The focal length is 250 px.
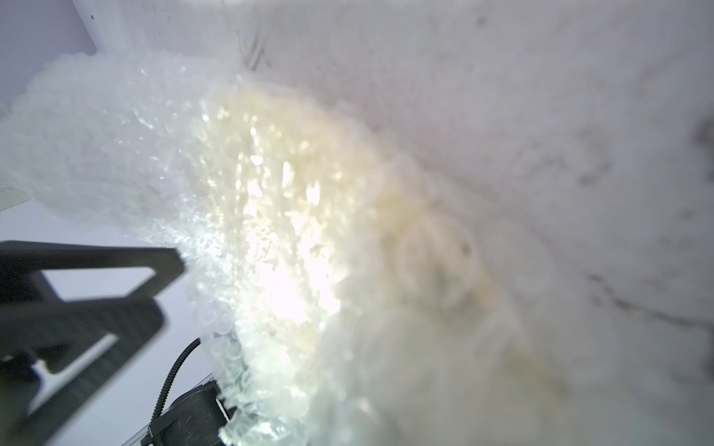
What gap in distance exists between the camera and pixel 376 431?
61mm

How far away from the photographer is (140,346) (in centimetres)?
9.5

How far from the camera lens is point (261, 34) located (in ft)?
0.224

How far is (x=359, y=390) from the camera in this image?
6.7 centimetres

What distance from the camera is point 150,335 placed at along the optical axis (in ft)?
0.311

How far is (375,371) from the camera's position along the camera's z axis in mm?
66

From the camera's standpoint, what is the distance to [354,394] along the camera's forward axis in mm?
68

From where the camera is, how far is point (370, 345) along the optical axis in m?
0.070
